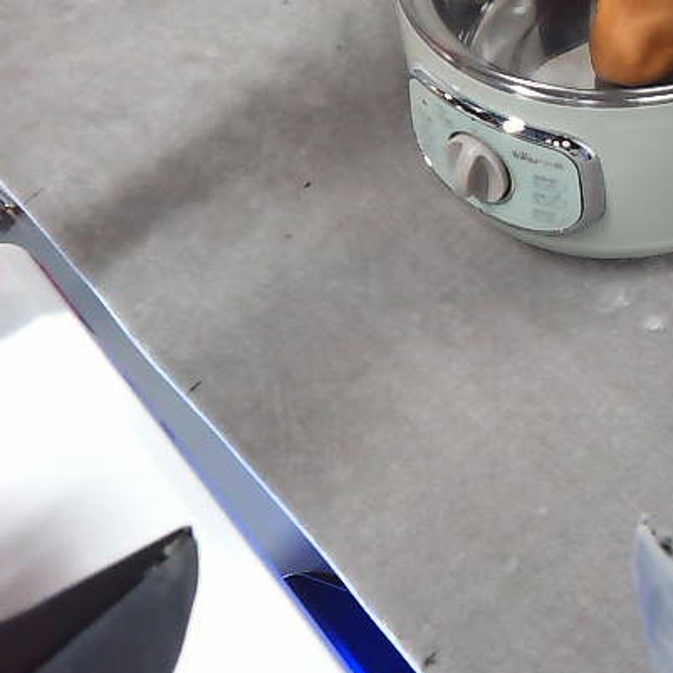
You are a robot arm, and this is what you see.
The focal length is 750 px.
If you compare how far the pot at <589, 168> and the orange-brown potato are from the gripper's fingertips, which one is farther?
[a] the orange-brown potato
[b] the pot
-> [a] the orange-brown potato
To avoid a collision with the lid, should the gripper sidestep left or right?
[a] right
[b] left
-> [b] left
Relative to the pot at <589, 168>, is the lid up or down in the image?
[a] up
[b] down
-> [a] up
